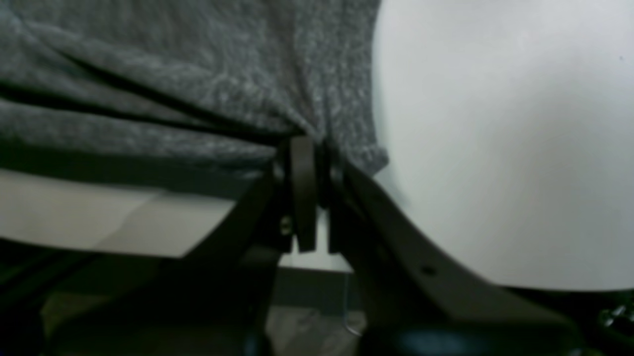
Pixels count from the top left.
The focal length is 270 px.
For this image, is the spot at (355, 103) less than 7 centimetres away from the camera?
Options: No | Yes

No

How big is the depth gap between the spot at (454, 63) and the spot at (381, 250)?
Options: 5.3 centimetres | 8.3 centimetres

8.3 centimetres

Camera-to-t-shirt near (198, 84) range?
Options: 6.4 centimetres | 12.0 centimetres

12.0 centimetres

Please tell me the depth of the spot at (614, 162) as seen from the camera.
Options: 17.5 centimetres | 30.5 centimetres

17.5 centimetres

How far is the spot at (61, 223) from where the picture was taken?
Options: 13.0 centimetres | 5.5 centimetres | 3.6 centimetres | 8.5 centimetres

13.0 centimetres

Please report the distance between the lens and the spot at (338, 41).
Options: 23.9 centimetres | 12.8 centimetres

12.8 centimetres

